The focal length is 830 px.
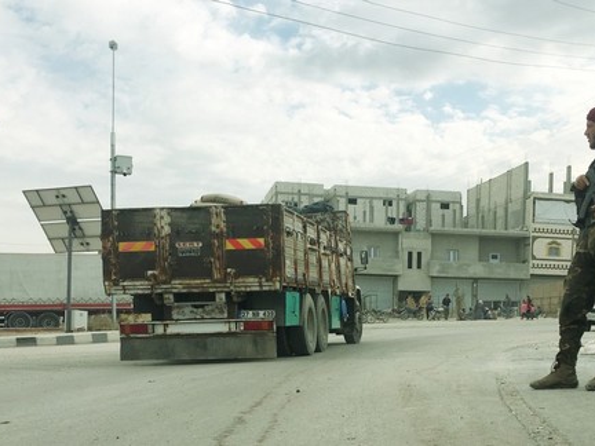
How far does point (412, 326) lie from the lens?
3234 centimetres

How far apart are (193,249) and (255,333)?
1.55 metres

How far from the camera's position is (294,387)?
7892 millimetres

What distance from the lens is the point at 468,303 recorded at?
6405 cm

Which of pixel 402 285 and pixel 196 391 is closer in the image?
pixel 196 391

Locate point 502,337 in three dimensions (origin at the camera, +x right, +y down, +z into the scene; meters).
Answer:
(4.59, 2.58, 18.27)

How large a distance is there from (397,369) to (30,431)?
16.1ft

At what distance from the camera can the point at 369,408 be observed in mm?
6098

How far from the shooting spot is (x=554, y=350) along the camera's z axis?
12.7 meters

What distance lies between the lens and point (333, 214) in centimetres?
1709

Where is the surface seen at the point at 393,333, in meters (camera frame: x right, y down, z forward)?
(2.84, 3.29, 24.39)

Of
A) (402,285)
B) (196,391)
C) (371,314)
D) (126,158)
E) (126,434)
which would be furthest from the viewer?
(402,285)

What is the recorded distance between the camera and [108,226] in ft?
41.4

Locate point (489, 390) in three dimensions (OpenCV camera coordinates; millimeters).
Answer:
(1600, 1395, 6790)

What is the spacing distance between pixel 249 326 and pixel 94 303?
25129 mm

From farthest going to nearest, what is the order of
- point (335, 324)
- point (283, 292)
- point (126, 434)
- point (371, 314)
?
point (371, 314) → point (335, 324) → point (283, 292) → point (126, 434)

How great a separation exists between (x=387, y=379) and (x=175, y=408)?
8.35ft

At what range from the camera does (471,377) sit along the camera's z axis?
8.02m

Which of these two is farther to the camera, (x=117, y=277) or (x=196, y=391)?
(x=117, y=277)

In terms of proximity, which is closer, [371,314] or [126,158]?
[126,158]

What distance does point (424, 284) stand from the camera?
6400cm

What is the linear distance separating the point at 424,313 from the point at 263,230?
133 feet

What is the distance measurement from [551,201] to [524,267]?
20.0 feet
